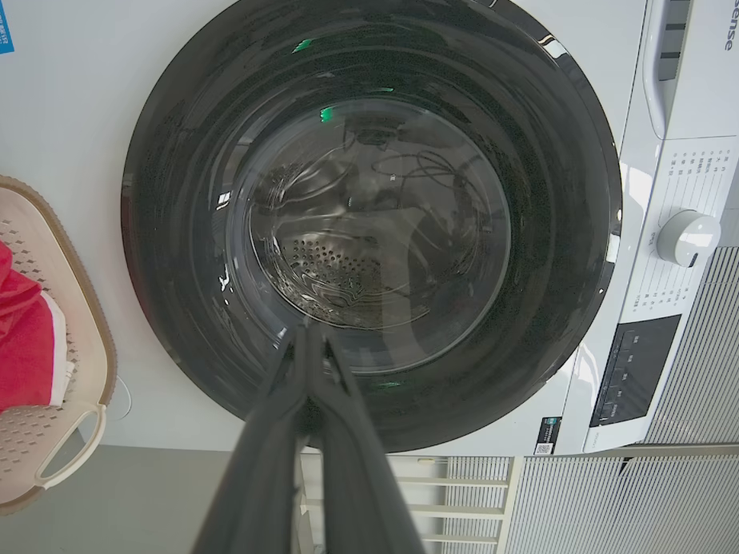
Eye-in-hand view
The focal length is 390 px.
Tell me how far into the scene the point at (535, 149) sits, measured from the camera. 31.9 cm
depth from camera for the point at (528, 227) 36.0 cm
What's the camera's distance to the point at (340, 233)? 39.8 cm
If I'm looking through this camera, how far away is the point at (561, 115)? 29.8 cm
